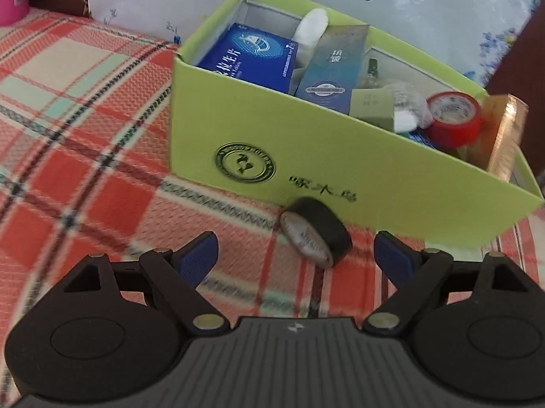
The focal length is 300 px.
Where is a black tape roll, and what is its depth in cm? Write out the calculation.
Location: (311, 227)
Endpoints: (292, 203), (339, 260)
Span in the image = sqrt((339 - 292)^2 + (260 - 203)^2) = 74 px
Physical span ≈ 4.4 cm
Depth = focal length * physical span / span in the image = 300 * 4.4 / 74 = 17.8 cm
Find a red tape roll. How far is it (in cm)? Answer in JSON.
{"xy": [455, 111], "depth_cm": 19.4}
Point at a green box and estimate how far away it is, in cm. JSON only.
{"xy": [244, 138], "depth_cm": 15.3}
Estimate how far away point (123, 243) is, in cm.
14.4
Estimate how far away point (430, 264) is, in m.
0.088
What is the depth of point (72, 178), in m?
0.152
